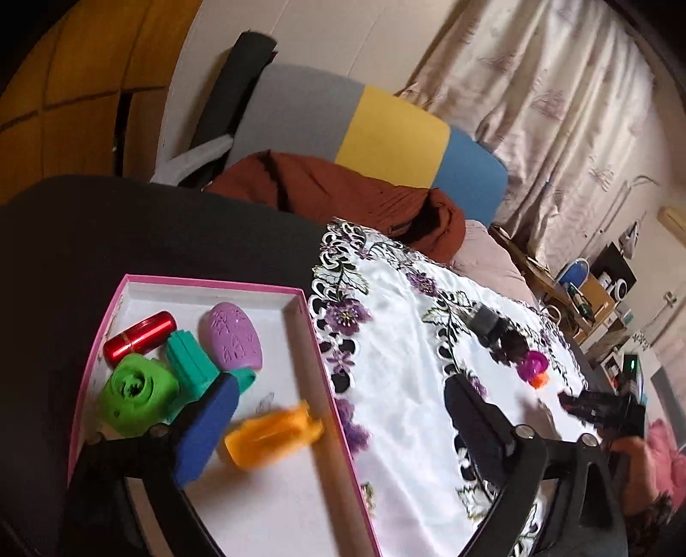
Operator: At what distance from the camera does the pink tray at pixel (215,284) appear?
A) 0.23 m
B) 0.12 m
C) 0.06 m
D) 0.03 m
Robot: A
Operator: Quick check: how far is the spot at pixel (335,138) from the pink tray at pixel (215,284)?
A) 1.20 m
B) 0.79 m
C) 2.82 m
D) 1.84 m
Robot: B
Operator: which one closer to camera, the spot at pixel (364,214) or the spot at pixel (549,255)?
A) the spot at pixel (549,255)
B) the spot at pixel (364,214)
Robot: B
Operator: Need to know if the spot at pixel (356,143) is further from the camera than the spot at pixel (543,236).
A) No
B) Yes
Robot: A
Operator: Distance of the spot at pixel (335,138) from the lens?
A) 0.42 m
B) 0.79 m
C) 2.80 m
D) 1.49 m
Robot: B
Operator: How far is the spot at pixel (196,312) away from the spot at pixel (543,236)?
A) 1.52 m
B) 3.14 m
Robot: A
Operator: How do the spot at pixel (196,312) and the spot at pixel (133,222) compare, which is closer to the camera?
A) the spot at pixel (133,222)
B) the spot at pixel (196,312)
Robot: B
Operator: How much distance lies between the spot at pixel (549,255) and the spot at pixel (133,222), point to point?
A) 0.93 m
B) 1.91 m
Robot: B
